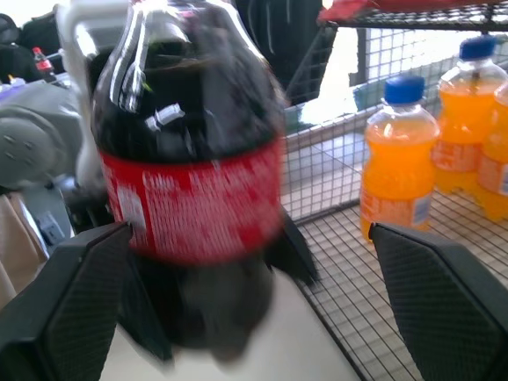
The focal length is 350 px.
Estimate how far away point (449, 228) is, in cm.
33.6
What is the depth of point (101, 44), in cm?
11.9
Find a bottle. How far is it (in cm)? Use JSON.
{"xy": [192, 176], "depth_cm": 9.4}
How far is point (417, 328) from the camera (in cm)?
7.9
